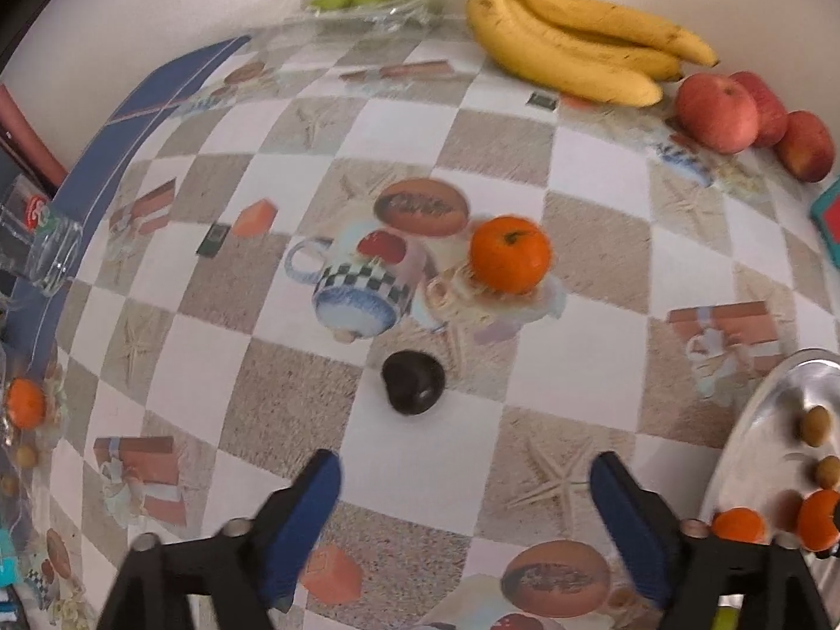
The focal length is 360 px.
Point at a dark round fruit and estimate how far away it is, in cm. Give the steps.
Pixel: (414, 378)
Endpoints: (406, 350), (423, 411)
Span in the image = sqrt((423 - 406)**2 + (411 - 350)**2) = 63 px
True span ~ 2.6 cm
Depth = focal length * true span / span in the image = 360 * 2.6 / 63 = 14.9 cm
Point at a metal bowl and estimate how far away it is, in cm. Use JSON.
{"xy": [757, 482], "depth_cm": 14.7}
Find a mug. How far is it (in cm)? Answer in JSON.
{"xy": [372, 272], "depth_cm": 17.5}
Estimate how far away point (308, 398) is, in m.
0.158
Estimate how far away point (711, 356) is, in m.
0.166
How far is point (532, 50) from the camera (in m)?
0.193
